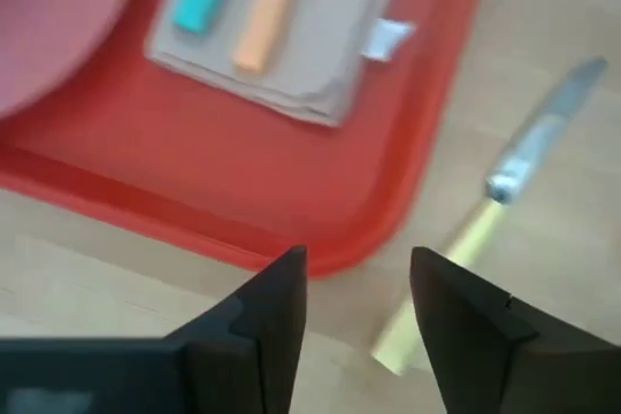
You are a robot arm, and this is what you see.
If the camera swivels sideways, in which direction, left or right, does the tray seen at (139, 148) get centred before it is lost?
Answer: Left.
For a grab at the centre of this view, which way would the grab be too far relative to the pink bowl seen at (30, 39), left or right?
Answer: Right.
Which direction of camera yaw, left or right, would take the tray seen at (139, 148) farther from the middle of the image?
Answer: Right.
